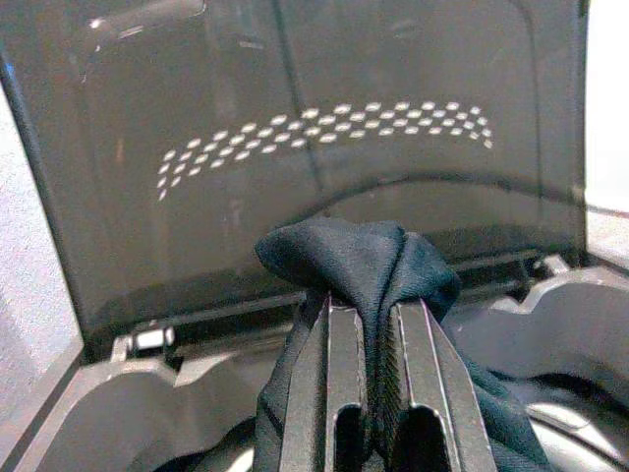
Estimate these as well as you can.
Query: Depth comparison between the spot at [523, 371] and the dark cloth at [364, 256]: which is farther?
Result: the spot at [523, 371]
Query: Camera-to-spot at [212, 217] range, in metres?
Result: approximately 0.287m
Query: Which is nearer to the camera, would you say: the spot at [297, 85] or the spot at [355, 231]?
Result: the spot at [355, 231]
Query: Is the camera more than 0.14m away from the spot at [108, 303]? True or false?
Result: true
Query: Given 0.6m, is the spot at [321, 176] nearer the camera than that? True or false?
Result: true
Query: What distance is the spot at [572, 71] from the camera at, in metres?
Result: approximately 0.300m
